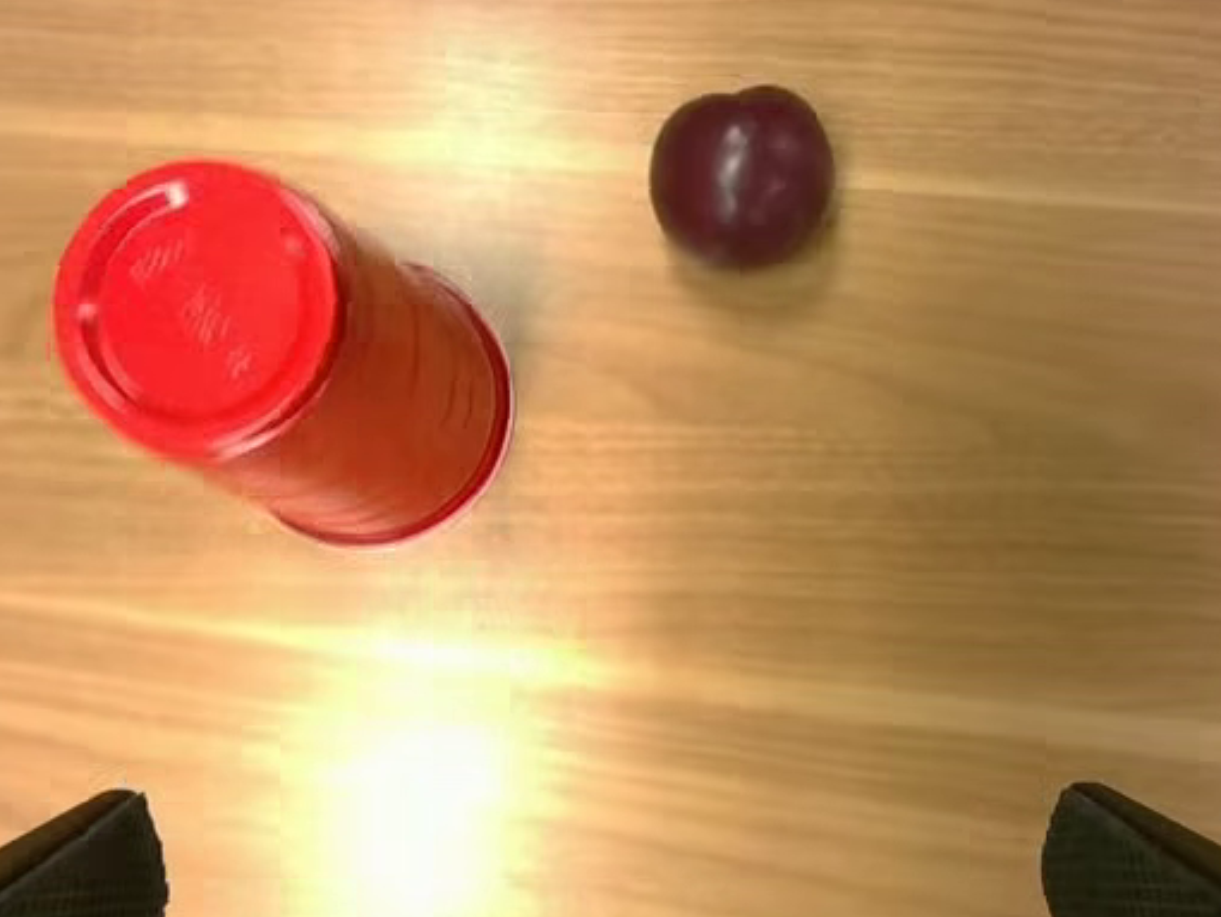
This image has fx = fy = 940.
Suppose a light puff of air blows the plum located at (743, 175) slightly toward the camera's right. Do the plum located at (743, 175) and the upturned red cup located at (278, 355) end up closer together or further apart?
A: further apart
B: closer together
Answer: A
In a NumPy image array indexed as img[row, col] with row 0 at the top, is the row index of the plum located at (743, 175) larger than that of the upturned red cup located at (278, 355)?
A: yes
B: no
Answer: B
To reach the plum located at (743, 175) starting at the upturned red cup located at (278, 355), which would be the wrong way to move in the image, right or left?
A: right
B: left
Answer: B
